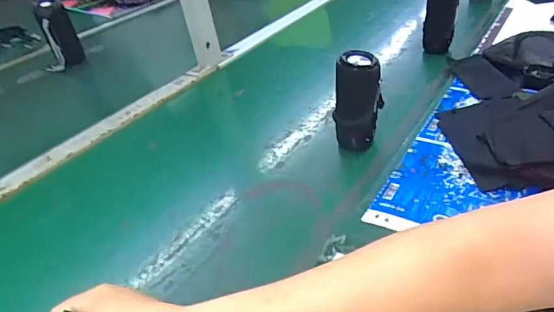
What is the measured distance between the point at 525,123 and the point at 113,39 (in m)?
0.97

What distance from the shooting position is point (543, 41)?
2.360 ft

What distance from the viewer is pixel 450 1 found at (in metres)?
0.80

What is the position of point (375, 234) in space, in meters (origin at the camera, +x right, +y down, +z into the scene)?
(0.117, 0.092, 0.506)

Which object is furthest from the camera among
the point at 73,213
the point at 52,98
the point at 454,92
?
the point at 52,98

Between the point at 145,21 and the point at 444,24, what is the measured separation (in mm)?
726

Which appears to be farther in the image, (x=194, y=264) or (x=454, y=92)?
(x=454, y=92)

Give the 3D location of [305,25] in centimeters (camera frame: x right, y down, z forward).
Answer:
(7.8, -34.3, 112.8)

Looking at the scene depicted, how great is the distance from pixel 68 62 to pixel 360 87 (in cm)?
74.0

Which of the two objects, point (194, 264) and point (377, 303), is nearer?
point (377, 303)

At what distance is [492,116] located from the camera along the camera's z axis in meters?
0.59

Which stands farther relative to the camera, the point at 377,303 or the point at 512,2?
the point at 512,2

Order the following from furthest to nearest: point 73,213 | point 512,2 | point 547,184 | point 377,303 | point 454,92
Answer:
point 512,2, point 454,92, point 73,213, point 547,184, point 377,303

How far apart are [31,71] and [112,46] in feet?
0.62

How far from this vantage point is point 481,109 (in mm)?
647

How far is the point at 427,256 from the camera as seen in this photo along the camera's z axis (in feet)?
0.98

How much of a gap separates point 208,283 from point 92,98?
0.76 meters

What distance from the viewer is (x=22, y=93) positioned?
104.0 centimetres

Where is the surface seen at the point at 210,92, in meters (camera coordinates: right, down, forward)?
(-0.128, -0.127, 0.883)

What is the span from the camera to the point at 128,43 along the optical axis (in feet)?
3.74

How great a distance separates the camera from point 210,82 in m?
0.89

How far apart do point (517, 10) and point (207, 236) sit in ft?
2.87

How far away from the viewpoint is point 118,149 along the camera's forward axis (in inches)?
28.86
